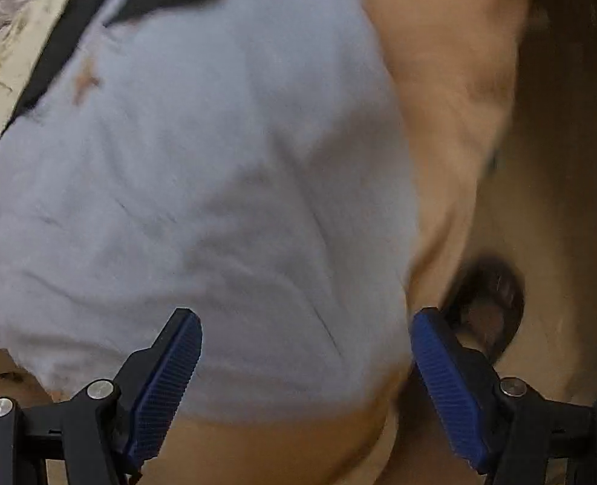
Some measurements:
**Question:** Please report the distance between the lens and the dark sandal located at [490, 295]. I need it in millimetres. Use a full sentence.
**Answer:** The dark sandal located at [490, 295] has a depth from the camera of 498 millimetres.

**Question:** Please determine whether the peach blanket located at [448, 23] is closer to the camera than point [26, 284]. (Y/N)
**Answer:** Y

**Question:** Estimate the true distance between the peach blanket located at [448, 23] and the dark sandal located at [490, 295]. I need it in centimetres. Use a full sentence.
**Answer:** From the peach blanket located at [448, 23] to the dark sandal located at [490, 295] it is 42.5 centimetres.

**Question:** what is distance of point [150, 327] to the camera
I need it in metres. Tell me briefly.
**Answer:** In camera coordinates, point [150, 327] has a depth of 0.191 metres.

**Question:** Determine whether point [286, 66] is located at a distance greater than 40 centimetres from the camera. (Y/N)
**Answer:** N

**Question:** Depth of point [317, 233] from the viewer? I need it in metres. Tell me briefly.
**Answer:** Point [317, 233] has a depth from the camera of 0.181 metres.

